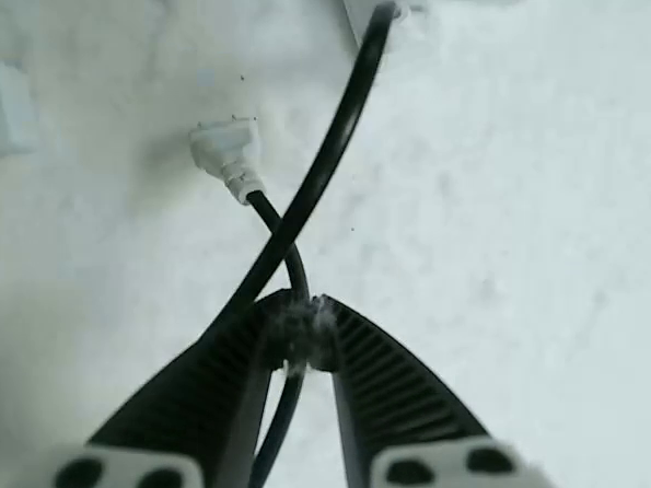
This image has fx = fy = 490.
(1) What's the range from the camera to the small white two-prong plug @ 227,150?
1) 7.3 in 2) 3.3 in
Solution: 1) 7.3 in
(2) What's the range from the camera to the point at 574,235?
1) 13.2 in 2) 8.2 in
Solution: 2) 8.2 in
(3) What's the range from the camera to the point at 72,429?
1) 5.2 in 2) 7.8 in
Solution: 2) 7.8 in
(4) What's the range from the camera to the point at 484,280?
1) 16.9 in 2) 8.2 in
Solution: 2) 8.2 in
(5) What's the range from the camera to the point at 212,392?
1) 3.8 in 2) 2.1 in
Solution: 1) 3.8 in
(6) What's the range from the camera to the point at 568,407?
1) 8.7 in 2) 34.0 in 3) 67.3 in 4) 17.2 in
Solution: 1) 8.7 in
